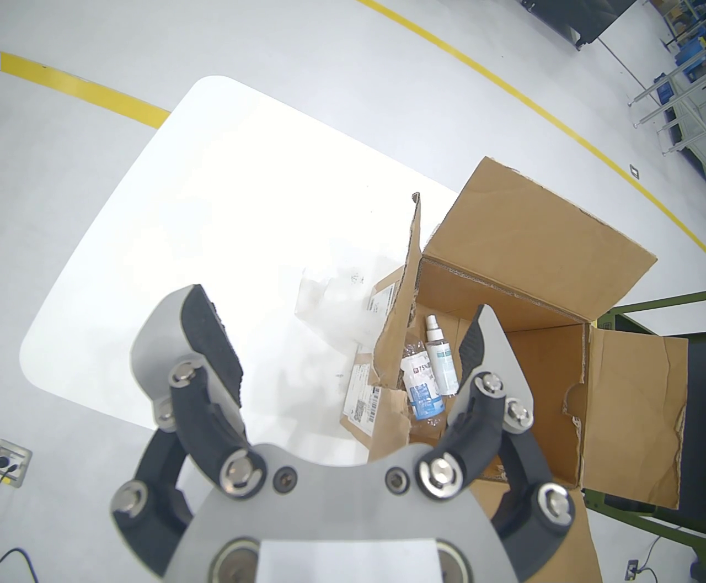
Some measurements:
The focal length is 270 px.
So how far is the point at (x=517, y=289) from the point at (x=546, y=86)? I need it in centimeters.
275.6
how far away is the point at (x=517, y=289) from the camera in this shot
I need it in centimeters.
34.7
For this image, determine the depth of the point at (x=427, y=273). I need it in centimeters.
35.5
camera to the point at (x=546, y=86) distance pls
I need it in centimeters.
198.4
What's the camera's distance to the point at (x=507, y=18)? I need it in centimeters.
207.8
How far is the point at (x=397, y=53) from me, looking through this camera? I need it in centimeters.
153.9
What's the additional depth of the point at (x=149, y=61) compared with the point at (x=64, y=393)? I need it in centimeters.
76.3
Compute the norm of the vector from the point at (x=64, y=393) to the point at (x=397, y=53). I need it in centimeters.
213.7
